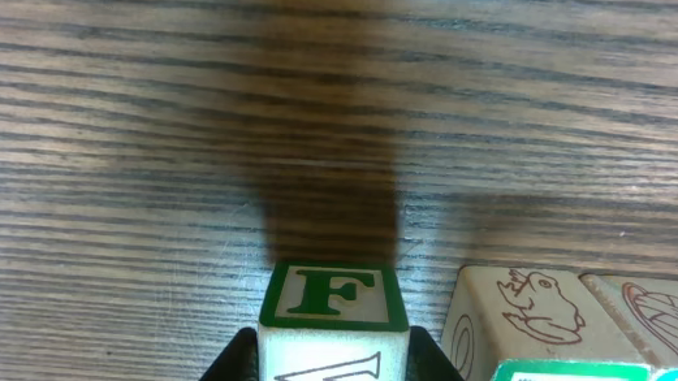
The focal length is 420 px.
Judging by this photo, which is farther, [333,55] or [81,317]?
[81,317]

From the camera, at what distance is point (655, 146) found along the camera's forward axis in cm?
9.4

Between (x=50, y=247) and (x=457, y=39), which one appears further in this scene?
(x=50, y=247)

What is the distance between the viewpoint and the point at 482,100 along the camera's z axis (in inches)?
3.54

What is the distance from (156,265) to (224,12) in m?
0.07

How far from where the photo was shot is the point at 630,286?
0.11m

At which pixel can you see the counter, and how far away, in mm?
(102, 124), 92 mm

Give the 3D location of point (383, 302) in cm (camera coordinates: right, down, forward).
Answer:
(0.9, 2.4, 8.9)

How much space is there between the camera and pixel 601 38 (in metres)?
0.09

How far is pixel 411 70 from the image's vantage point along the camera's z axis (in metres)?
0.09

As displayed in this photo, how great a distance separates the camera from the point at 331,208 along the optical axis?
0.333 ft

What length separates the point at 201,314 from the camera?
11.6 centimetres

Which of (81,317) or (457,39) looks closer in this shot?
(457,39)

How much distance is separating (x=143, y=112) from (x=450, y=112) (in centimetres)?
6.6

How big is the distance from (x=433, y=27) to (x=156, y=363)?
120mm

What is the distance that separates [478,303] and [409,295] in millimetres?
21

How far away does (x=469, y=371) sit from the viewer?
93 millimetres

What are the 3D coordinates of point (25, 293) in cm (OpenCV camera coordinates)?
(-8.7, 2.9, 11.3)
